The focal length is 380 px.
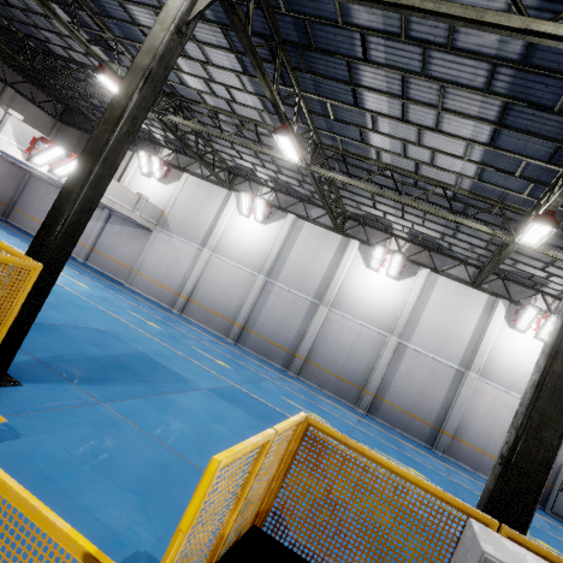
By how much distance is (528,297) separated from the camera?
1766cm

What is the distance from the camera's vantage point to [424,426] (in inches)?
708

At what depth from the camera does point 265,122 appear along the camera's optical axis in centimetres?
1495

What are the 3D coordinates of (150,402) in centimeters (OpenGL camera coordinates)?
(-280, -263, -868)

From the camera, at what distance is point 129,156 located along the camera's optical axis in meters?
27.0

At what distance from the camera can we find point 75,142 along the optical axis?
94.3ft

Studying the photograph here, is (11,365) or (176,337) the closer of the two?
(11,365)

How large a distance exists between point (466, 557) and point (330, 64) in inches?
407

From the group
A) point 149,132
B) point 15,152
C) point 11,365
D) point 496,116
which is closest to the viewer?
point 11,365

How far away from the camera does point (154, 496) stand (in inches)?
218

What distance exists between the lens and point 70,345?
391 inches

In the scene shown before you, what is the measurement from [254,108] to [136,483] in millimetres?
12577

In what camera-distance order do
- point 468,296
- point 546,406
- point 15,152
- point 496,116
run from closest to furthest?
point 546,406, point 496,116, point 15,152, point 468,296

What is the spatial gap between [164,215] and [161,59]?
18.8 m

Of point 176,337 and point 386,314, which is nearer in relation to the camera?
point 176,337

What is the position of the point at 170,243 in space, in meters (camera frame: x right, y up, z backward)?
(-6.73, 2.34, -24.42)

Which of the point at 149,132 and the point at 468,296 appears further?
the point at 149,132

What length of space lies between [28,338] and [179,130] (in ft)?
49.7

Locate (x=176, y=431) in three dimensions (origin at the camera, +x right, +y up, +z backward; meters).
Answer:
(-2.04, -2.96, -7.83)

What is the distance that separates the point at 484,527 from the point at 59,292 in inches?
606

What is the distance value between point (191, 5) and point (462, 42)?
505 cm

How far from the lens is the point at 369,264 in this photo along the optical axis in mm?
20041

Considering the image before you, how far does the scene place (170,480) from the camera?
606cm
